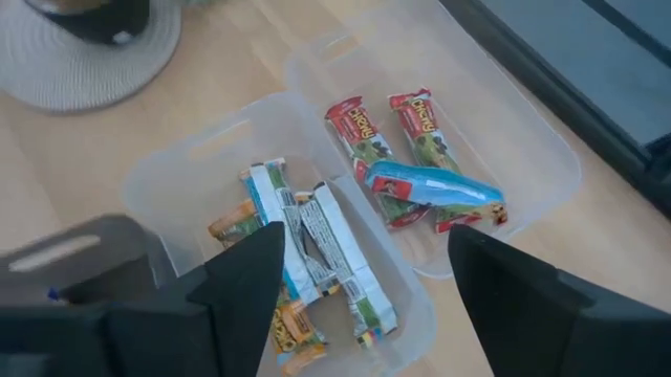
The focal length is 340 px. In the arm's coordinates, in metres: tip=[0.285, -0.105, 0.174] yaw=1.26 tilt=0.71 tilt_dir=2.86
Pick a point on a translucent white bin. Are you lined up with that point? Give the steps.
Translucent white bin: pixel (182, 189)
Going straight down, the gripper lands at: (353, 284)
Error right in the image ~ -0.148 m
Error up in the image ~ 0.081 m
Image right, in the arm's axes = (cos(yaw), sin(yaw)) = (cos(1.26), sin(1.26)) = (0.306, 0.952)
Image up, in the arm's axes = (-sin(yaw), cos(yaw)) = (-0.952, 0.306)
Move = error right * image right + error up * image up = -0.148 * (0.306, 0.952) + 0.081 * (-0.952, 0.306) = (-0.122, -0.116) m
New position = tip + move = (0.285, -0.105) + (-0.122, -0.116) = (0.163, -0.221) m
Distance to move = sqrt((-0.122)**2 + (-0.116)**2) = 0.168 m
Lined up (within 0.02 m)? 0.168 >= 0.02, so no
